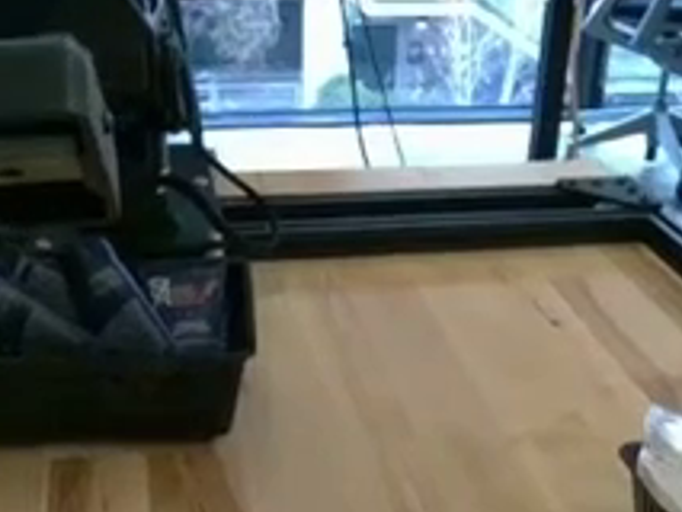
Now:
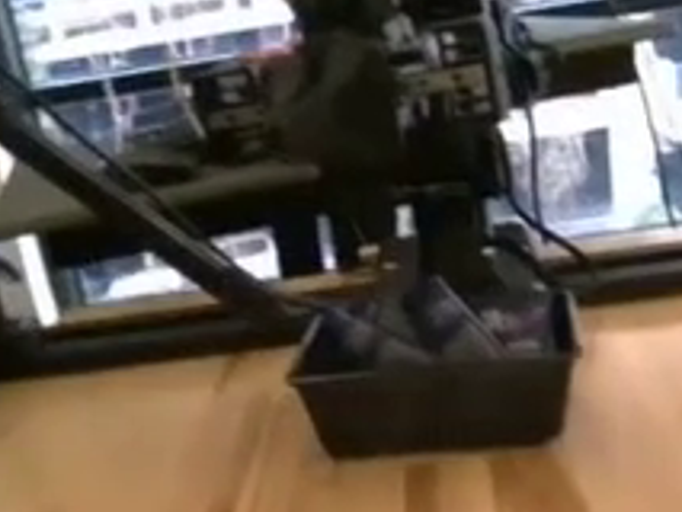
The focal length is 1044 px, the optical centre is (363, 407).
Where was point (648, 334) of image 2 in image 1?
[326, 302]
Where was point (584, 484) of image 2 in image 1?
[251, 498]
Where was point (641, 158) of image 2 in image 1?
[332, 33]
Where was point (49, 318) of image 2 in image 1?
out of view
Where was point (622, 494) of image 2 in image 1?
out of view
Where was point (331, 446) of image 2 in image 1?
out of view
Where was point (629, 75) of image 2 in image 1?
out of view
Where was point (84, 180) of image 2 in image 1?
out of view
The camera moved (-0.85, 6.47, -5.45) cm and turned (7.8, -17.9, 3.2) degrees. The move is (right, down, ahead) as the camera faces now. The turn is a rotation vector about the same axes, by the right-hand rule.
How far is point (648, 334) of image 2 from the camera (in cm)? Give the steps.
In image 1: (326, 302)
Lens distortion: small
Corrected for the turn = (326, 302) rotated by (-7.8, 17.9, -3.2) degrees = (658, 437)
Parallax in y = 437 − 334 = 103 px
Pixels from centre = 437 − 407 = 30 px
Depth = (focal length × move down − pixels from centre × move ahead) ÷ parallax = (1044 × 6.47 − 30 × (-5.45)) ÷ 103 = (6754.68 − (-163.5)) ÷ 103 = 6918.18 ÷ 103 = 67.2 cm
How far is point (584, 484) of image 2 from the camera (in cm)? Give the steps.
In image 1: (251, 498)
Lens distortion: small
Corrected for the turn = (251, 498) rotated by (-7.8, 17.9, -3.2) degrees = (592, 645)
Parallax in y = 645 − 484 = 161 px
Pixels from centre = 645 − 407 = 238 px
Depth = (focal length × move down − pixels from centre × move ahead) ÷ parallax = (1044 × 6.47 − 238 × (-5.45)) ÷ 161 = (6754.68 − (-1297.1)) ÷ 161 = 8051.78 ÷ 161 = 50.0 cm
